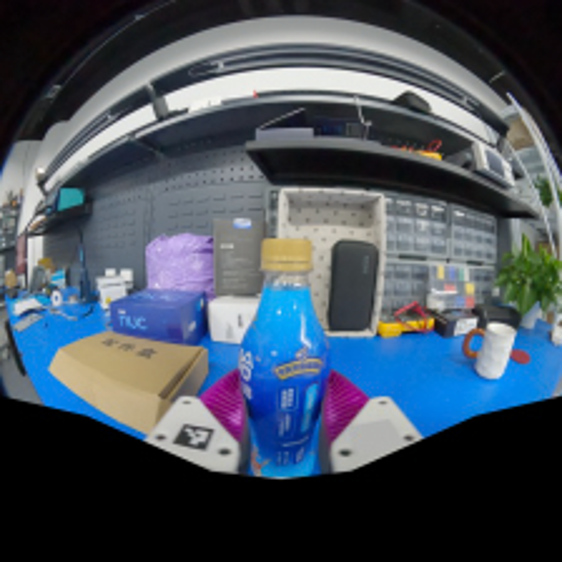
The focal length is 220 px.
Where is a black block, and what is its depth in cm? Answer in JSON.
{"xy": [352, 287], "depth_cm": 48.8}
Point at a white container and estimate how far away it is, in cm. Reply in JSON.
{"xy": [232, 319], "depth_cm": 46.6}
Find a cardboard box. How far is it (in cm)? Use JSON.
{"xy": [126, 375], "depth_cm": 19.4}
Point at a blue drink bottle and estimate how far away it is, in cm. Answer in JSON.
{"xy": [284, 372], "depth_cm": 9.9}
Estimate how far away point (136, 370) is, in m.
0.21
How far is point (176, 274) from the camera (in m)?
0.54
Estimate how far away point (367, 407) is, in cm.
8.6
